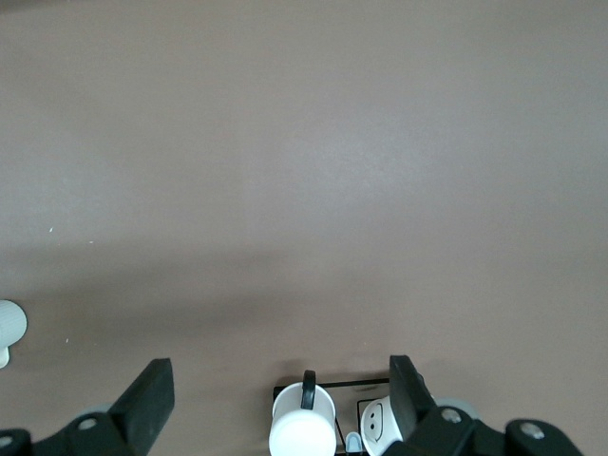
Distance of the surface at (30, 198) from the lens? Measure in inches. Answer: 23.0 in
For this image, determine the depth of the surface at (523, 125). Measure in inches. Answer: 22.7 in
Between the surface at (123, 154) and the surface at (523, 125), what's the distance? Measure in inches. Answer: 25.1 in
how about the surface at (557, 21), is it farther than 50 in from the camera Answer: Nope
